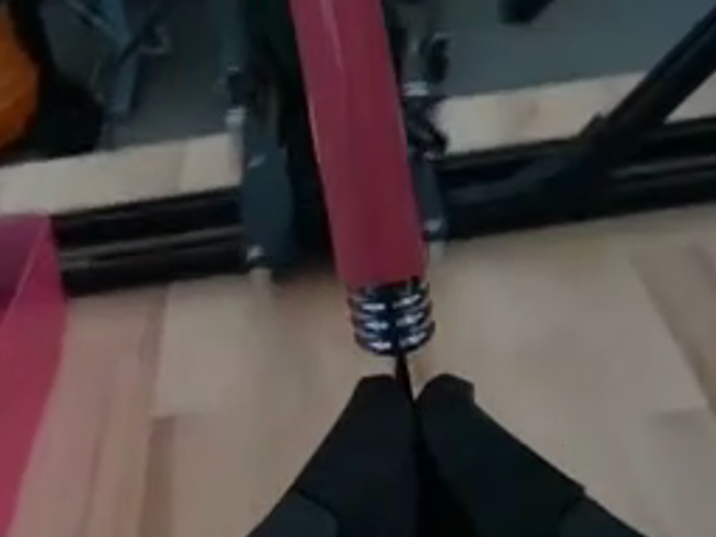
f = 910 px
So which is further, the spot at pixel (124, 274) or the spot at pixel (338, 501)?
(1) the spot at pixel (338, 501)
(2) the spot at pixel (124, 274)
(2)
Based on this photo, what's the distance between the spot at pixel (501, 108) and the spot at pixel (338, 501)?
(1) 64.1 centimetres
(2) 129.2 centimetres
(1)
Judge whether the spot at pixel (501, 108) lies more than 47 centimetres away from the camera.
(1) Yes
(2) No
(1)
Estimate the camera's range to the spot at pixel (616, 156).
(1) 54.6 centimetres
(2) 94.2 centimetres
(1)
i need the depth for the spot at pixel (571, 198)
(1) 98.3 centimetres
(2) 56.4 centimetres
(2)
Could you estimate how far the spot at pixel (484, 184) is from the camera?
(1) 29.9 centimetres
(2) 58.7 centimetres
(2)
